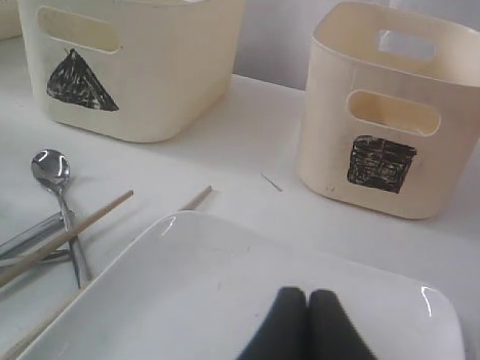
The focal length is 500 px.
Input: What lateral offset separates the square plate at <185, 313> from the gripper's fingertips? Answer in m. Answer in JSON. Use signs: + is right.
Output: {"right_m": -0.078}
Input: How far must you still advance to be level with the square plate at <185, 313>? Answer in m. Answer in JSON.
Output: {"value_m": 0.186}
